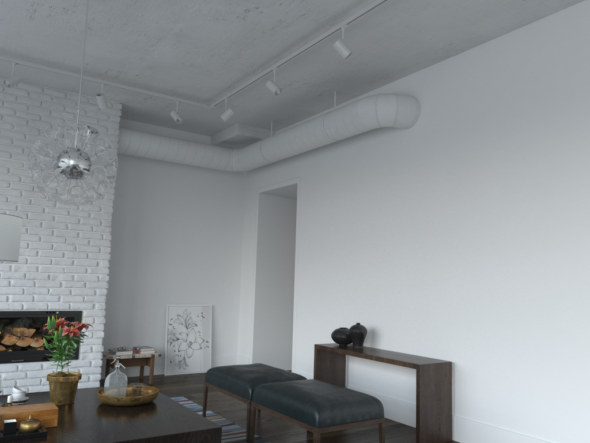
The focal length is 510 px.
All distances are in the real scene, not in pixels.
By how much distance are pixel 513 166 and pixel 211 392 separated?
3825 millimetres

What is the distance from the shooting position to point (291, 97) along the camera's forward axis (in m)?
5.60

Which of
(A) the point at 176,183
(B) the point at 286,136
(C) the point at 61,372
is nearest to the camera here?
(C) the point at 61,372

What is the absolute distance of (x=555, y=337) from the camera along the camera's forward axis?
3.51m

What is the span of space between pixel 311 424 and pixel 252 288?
387 cm

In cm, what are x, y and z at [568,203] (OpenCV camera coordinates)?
(189, -12, 352)

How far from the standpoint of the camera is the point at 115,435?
8.62 feet

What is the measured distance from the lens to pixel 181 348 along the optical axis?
6.63 metres

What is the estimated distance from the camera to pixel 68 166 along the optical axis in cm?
316

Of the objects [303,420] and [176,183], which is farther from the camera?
[176,183]

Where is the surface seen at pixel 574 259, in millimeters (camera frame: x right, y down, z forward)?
(1886, 259, 3453)

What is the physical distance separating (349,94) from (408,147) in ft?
3.42

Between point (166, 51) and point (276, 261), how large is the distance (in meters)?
3.46

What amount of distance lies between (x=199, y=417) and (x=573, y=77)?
336cm

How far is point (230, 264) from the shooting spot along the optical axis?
7219mm

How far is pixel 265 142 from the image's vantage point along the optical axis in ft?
20.3

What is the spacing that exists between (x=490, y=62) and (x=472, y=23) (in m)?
0.40

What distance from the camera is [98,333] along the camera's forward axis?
5.59 meters

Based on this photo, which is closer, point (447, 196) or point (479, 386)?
point (479, 386)

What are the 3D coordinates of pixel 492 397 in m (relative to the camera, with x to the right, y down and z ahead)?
(1.49, 1.32, 3.85)

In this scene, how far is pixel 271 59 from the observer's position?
466cm

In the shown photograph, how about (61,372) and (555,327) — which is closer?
(61,372)

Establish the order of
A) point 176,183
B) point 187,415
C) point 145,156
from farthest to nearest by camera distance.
point 176,183, point 145,156, point 187,415
